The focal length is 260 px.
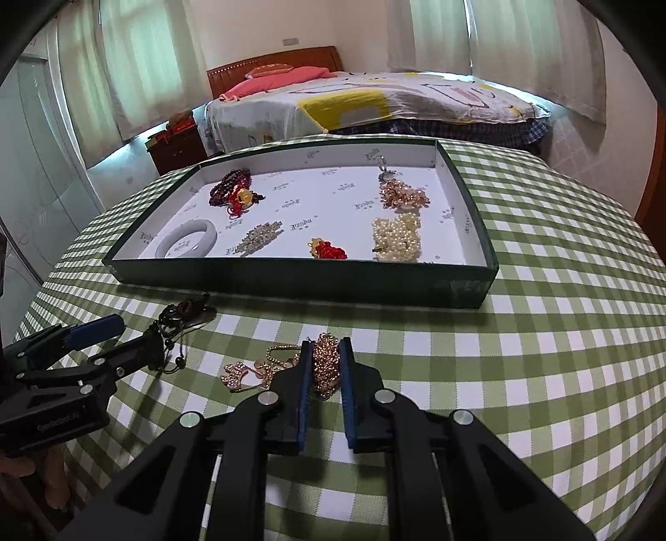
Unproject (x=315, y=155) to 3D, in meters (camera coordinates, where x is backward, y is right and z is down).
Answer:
(-0.285, -0.011, -0.161)

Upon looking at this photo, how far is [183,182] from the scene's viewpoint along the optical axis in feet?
0.968

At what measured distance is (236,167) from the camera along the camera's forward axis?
31.2 centimetres

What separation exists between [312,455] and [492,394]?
92 mm

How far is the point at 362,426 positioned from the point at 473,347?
8.6 cm

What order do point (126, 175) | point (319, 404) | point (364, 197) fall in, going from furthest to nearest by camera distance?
point (126, 175)
point (364, 197)
point (319, 404)

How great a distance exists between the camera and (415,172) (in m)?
0.254

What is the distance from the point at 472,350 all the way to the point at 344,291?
8.0 cm

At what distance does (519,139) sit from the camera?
0.769 meters

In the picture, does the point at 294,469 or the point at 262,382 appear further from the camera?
the point at 262,382

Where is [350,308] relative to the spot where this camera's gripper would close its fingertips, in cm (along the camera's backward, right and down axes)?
(-2.1, 1.4, -2.3)

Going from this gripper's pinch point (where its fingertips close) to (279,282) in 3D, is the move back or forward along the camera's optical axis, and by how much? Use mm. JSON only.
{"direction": "forward", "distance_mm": 22}

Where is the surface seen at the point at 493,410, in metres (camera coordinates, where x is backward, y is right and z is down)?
(-0.093, 0.083, 0.061)

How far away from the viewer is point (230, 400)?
12.1 centimetres

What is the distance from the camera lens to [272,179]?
0.292 metres

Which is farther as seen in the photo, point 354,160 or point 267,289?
point 354,160

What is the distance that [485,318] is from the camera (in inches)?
5.04

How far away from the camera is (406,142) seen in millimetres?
248

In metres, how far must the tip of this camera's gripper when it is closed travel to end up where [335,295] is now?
0.037

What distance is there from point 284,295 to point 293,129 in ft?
1.497

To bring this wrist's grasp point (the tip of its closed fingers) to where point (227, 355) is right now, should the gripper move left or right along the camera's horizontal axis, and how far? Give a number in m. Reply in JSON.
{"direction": "left", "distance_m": 0.059}

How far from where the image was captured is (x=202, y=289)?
0.179m

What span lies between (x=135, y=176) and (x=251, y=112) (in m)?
2.006

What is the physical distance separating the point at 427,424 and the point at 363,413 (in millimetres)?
21

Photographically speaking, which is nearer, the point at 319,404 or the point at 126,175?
the point at 319,404

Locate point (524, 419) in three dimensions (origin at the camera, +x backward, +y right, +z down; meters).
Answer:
(-0.085, 0.100, 0.067)

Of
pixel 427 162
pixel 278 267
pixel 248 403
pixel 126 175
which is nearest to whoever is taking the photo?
pixel 248 403
